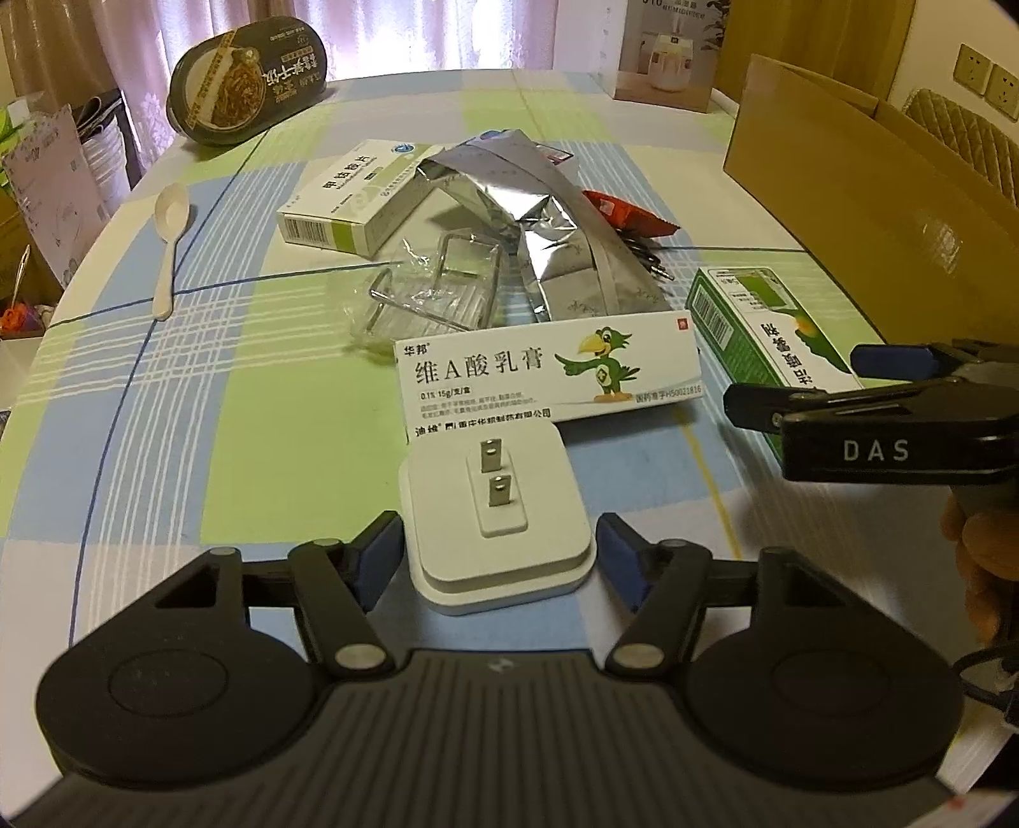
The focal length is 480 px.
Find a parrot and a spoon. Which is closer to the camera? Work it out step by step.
Parrot: at (607, 372), depth ~ 18.6 cm
Spoon: at (169, 235), depth ~ 29.0 cm
Depths: 18.6 < 29.0
Answer: parrot
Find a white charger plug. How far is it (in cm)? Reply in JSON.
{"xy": [497, 516], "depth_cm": 14.0}
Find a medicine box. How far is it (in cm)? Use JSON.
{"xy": [357, 197], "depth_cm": 27.5}
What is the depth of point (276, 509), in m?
0.176
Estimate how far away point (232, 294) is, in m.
0.254
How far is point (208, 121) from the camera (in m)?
0.347
